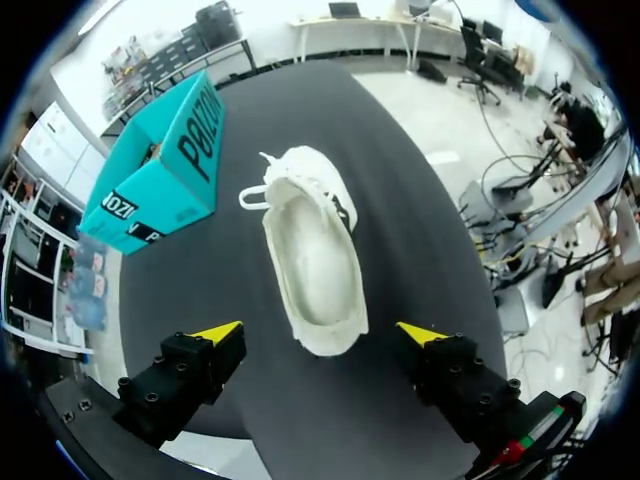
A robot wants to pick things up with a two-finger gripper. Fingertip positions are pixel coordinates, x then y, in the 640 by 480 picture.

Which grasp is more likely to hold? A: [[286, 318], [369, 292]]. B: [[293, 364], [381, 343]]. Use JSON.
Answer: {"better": "A", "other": "slips"}

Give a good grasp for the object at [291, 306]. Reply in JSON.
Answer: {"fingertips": [[283, 310], [369, 291]]}

